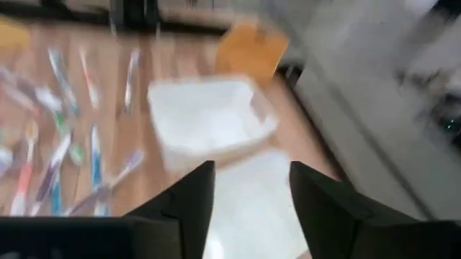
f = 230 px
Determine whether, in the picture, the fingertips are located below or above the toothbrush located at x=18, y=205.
Above.
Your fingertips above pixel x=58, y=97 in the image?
No.
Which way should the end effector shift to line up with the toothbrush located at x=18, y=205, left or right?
Left.
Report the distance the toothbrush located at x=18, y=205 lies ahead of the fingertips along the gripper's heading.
145 millimeters.
